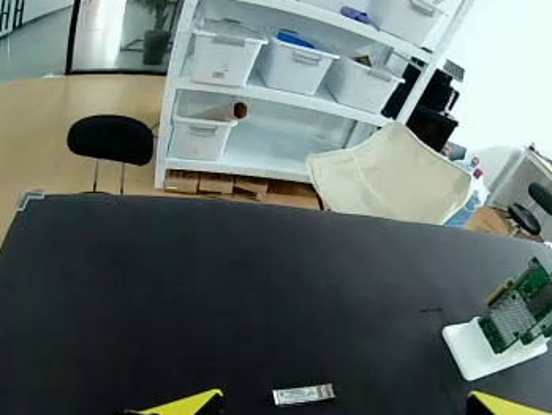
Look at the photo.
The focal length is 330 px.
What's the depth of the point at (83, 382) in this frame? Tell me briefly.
From the viewpoint of this photo, the point at (83, 382) is 216 millimetres away.
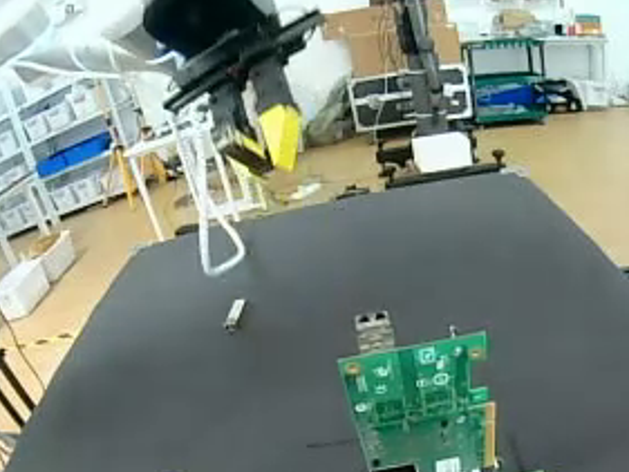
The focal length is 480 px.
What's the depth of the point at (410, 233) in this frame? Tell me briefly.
From the viewpoint of this photo, the point at (410, 233) is 611 millimetres away.
